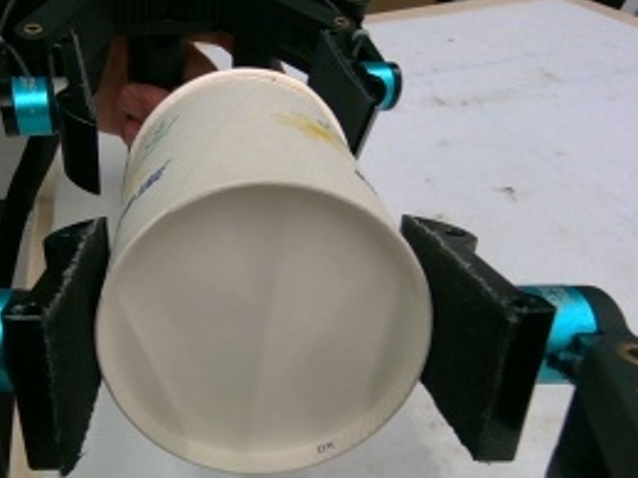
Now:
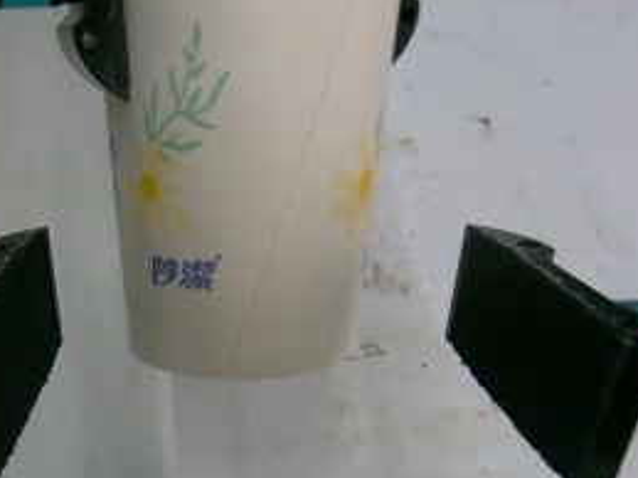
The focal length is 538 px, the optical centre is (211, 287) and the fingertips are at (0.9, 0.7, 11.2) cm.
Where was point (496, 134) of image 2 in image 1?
[522, 196]
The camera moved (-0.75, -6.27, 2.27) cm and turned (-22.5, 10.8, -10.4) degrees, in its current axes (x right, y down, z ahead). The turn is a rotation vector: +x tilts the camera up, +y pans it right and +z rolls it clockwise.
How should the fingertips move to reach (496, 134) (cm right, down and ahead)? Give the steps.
Match in image 1: (522, 196)
Lens distortion: small
With the camera's turn undone = (522, 196) rotated by (22.5, -10.8, 10.4) degrees = (459, 27)
Disparity in y = 27 - 134 = -107 px
Pixels from centre = 27 - 287 = -260 px
Depth = (focal length · move down - pixels from centre · move ahead) / disparity = (538 · (-6.27) - (-260) · 2.27) / (-107) = (-3373.26 - (-590.2)) / (-107) = -2783.06 / (-107) = 26.0 cm
Right of the camera ≈ 13.9 cm
Down from the camera ≈ -7.5 cm
From the fingertips = (right, down, depth) - fingertips = (13.9, -7.5, 26.0) - (0.9, 0.7, 11.2) = (13.0, -8.2, 14.8) cm
If I closed now, would that point be between the fingertips? no
